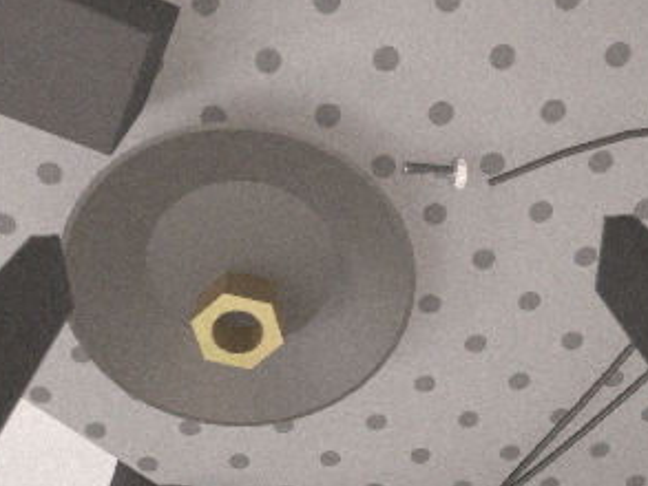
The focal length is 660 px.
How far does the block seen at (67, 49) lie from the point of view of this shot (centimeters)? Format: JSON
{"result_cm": 21.9}
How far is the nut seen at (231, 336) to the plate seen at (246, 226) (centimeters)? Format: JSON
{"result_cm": 5.8}
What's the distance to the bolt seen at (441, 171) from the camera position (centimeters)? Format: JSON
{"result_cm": 29.7}
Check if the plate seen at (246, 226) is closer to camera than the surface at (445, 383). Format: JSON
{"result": true}
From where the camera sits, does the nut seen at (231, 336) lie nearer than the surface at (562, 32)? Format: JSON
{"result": false}
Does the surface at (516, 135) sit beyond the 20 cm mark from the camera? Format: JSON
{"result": true}
